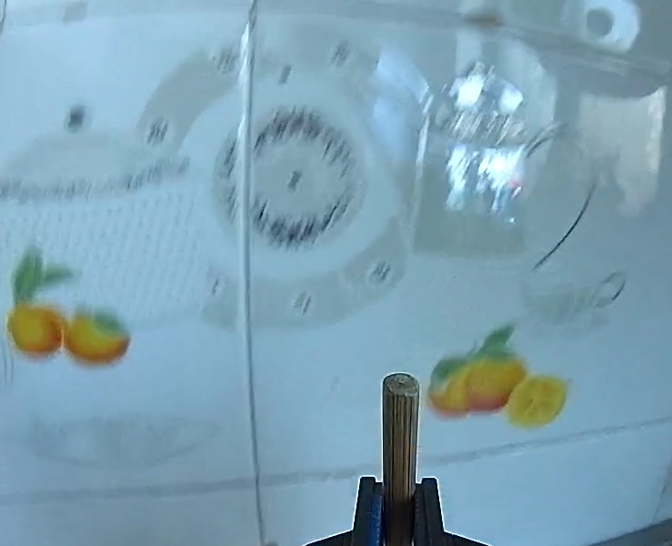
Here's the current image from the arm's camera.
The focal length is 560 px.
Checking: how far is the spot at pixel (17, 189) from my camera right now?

Approx. 23.5 cm

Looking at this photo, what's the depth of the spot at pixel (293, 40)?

Approx. 25.0 cm

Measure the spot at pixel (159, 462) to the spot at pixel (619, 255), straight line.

Approx. 29.8 cm

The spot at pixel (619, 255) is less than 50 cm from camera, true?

Yes

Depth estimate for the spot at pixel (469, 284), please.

Approx. 29.8 cm

